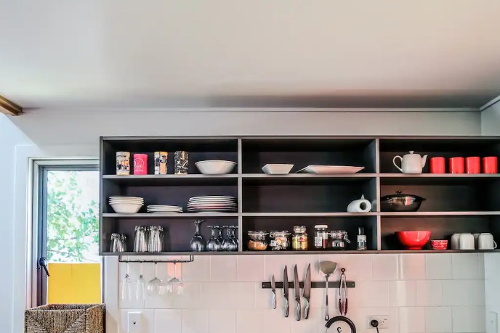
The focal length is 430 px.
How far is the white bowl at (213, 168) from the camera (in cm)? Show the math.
Edges: (194, 164), (236, 164)
Physical span ~ 21.2 cm
Span in pixels = 236 - 194 = 42 px
Depth = focal length * physical span / span in pixels = 430 * 21.2 / 42 = 217.0 cm
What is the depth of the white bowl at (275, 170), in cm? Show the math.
Edges: (261, 167), (293, 167)
Physical span ~ 16.0 cm
Span in pixels = 293 - 261 = 32 px
Depth = focal length * physical span / span in pixels = 430 * 16.0 / 32 = 215.0 cm
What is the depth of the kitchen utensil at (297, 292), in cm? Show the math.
Edges: (296, 264), (298, 320)
Physical span ~ 31.9 cm
Span in pixels = sqrt((298 - 296)**2 + (320 - 264)**2) = 56 px
Depth = focal length * physical span / span in pixels = 430 * 31.9 / 56 = 244.9 cm
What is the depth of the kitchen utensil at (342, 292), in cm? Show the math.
Edges: (343, 267), (343, 316)
Physical span ~ 27.4 cm
Span in pixels = 316 - 267 = 49 px
Depth = focal length * physical span / span in pixels = 430 * 27.4 / 49 = 240.4 cm
